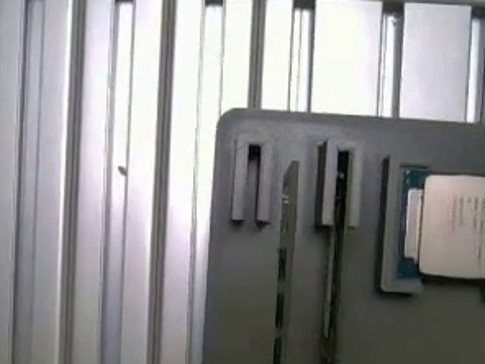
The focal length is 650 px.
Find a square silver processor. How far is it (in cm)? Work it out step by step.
Location: (461, 232)
Endpoints: (461, 278), (467, 177)
Size in the image = sqrt((467 - 461)^2 + (278 - 177)^2) = 101 px
Actual size ≈ 4.2 cm
Distance from the camera = focal length * actual size / size in the image = 650 * 4.2 / 101 = 27.0 cm
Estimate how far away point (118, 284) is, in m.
0.293
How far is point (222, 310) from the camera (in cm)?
28.2
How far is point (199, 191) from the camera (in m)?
0.289
